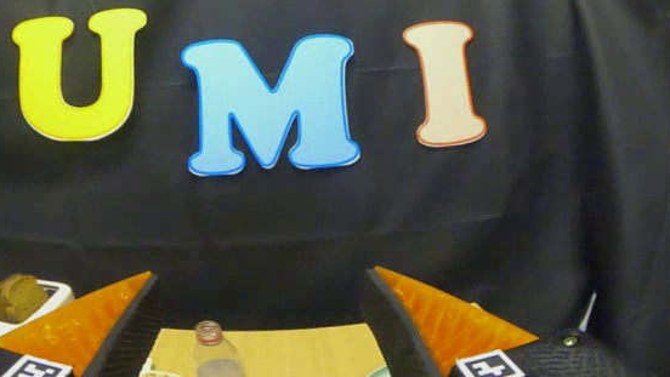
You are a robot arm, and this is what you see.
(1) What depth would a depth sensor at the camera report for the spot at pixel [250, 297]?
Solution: 763 mm
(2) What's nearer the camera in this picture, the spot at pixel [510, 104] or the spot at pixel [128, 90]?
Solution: the spot at pixel [128, 90]
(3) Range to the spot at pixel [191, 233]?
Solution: 720 mm
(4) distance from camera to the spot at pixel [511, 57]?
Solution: 783 mm
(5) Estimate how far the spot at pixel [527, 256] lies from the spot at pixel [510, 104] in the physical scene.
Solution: 380 mm
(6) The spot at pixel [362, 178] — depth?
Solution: 761 mm
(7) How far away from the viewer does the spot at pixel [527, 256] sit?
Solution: 795 mm
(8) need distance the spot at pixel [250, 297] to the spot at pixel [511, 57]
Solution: 811 mm
